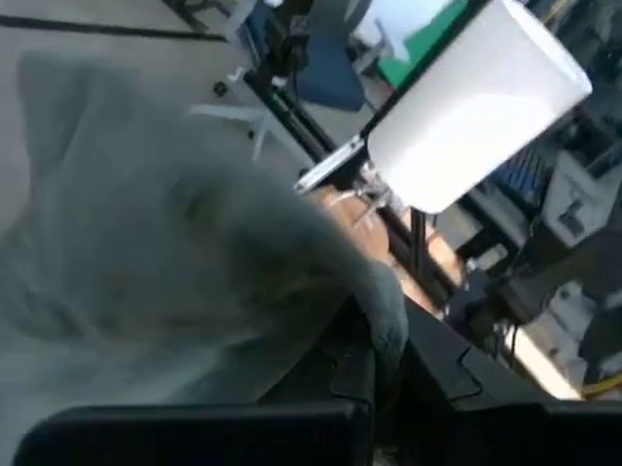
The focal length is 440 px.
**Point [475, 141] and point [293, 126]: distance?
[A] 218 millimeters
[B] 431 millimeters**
[B] 431 millimeters

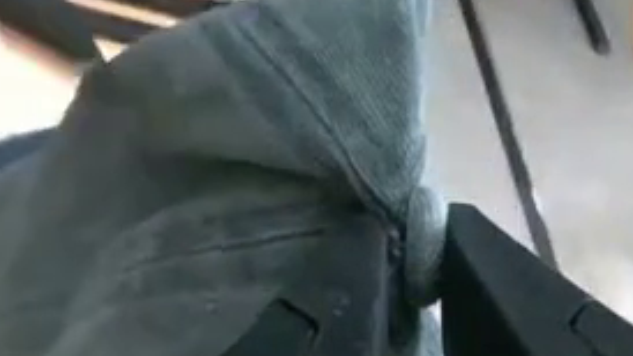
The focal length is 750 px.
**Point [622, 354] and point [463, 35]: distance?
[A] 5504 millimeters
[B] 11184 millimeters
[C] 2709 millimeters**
[C] 2709 millimeters

